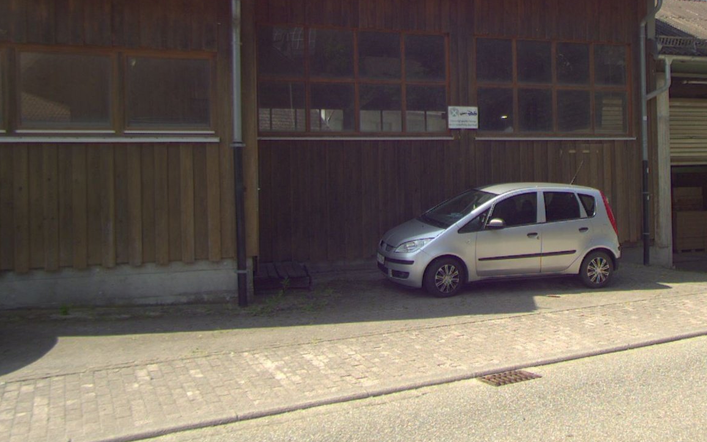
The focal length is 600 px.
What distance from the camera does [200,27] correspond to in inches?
307

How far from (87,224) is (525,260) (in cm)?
586

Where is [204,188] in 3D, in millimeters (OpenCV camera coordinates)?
(-1877, -405, 7966)

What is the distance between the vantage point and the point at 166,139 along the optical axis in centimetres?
785

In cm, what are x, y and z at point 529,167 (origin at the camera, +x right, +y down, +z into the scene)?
(340, -98, 1126)

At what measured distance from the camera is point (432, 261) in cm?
848

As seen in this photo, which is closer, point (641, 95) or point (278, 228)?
point (278, 228)

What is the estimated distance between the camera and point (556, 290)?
8467 millimetres

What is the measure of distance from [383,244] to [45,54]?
5.39m

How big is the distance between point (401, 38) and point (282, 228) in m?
3.89

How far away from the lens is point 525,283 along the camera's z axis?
913 cm

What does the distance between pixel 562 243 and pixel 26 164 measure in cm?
717

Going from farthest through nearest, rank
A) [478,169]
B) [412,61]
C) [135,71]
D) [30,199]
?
1. [412,61]
2. [478,169]
3. [135,71]
4. [30,199]

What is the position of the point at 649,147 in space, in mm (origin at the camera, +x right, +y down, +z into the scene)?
(6075, -1435, 11709)

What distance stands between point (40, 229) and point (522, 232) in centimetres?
627

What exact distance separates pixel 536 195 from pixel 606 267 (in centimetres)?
159

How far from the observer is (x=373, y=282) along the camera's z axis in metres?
9.32

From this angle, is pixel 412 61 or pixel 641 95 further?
pixel 412 61

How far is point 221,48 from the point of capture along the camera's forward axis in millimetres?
7869

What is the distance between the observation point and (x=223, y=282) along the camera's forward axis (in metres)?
8.13

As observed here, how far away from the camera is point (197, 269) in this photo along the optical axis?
8.06 meters

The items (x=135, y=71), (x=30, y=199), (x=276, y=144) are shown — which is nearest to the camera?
(x=30, y=199)

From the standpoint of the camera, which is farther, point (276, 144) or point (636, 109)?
point (636, 109)
